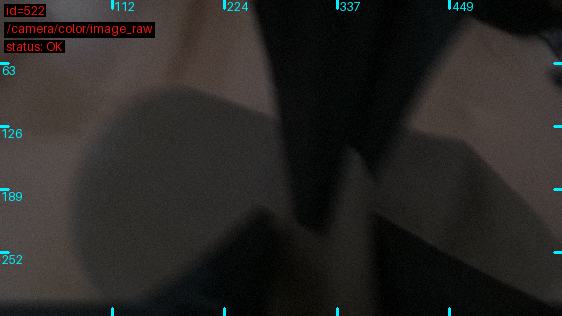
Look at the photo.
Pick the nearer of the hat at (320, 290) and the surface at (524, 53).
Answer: hat at (320, 290)
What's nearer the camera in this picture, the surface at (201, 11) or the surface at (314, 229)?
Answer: surface at (314, 229)
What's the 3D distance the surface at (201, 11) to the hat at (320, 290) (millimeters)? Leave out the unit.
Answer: 340
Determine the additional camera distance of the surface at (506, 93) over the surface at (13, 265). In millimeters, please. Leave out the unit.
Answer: 117
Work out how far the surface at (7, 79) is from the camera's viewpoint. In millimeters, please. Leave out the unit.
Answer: 296
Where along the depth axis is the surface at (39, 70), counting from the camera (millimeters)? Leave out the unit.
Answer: 304
